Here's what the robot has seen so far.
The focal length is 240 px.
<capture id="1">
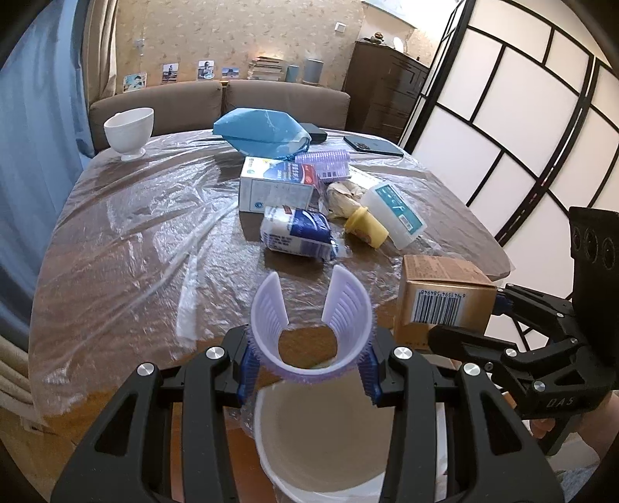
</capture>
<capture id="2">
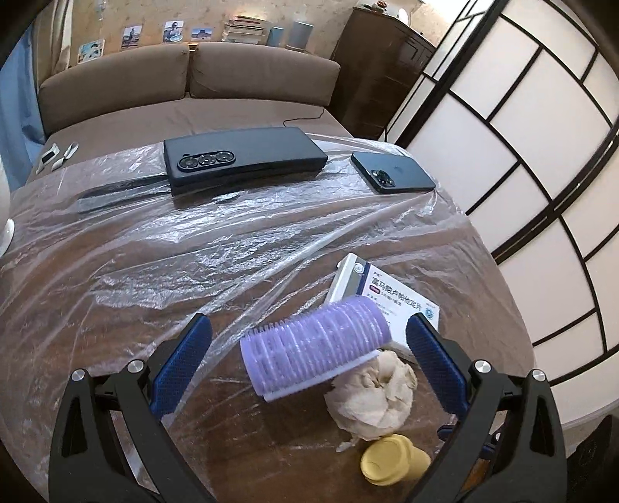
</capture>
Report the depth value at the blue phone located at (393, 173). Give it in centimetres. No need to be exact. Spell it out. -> twenty-six centimetres
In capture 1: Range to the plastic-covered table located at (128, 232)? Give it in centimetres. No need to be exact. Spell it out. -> eighteen centimetres
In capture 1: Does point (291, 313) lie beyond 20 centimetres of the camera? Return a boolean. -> false
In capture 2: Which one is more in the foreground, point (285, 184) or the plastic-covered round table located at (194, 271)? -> the plastic-covered round table located at (194, 271)
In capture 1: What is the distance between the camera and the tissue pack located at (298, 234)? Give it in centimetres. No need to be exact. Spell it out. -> nineteen centimetres
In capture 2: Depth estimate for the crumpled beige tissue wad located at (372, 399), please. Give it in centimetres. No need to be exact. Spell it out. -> ten centimetres
